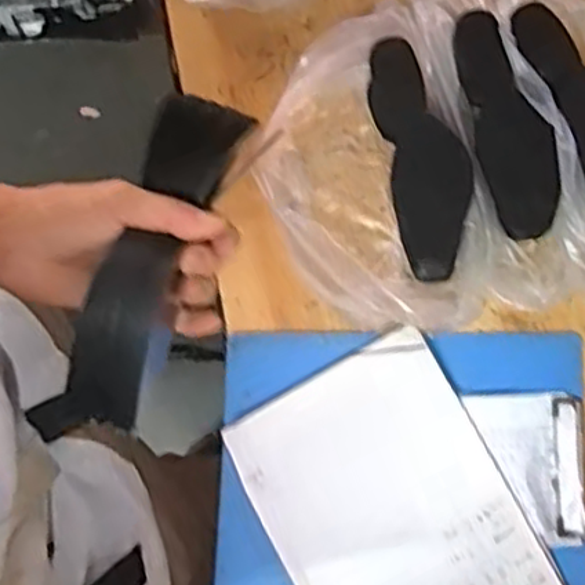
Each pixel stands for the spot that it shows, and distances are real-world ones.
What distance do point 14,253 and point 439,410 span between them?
0.38 m

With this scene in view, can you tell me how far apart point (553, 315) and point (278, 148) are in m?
0.30

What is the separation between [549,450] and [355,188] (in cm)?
29.4

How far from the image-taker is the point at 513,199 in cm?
67.8

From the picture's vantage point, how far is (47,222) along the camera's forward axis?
48.9 centimetres

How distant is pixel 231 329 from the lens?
76.0 centimetres

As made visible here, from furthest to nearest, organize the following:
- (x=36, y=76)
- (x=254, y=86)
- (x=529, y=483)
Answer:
1. (x=36, y=76)
2. (x=254, y=86)
3. (x=529, y=483)

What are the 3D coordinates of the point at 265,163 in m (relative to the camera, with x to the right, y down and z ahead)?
(-0.025, -0.121, 0.753)

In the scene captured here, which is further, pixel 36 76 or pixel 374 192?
pixel 36 76

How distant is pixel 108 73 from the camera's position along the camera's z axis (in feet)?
5.29

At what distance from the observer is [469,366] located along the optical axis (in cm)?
72.4

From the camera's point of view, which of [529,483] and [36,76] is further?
[36,76]

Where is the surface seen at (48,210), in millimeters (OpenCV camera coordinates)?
(-138, -49, 487)

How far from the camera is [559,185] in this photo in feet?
2.13

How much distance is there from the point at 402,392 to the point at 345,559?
0.15 meters

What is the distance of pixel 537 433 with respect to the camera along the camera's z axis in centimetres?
71.1

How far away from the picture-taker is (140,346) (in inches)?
19.59

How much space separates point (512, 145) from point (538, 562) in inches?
13.95

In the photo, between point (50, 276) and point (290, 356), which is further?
point (290, 356)

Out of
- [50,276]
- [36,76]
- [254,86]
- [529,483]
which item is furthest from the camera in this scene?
[36,76]

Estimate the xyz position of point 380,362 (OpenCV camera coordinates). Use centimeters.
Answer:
(7.8, 6.0, 72.4)

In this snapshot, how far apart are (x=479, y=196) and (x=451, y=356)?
150mm

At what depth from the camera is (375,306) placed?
2.332ft
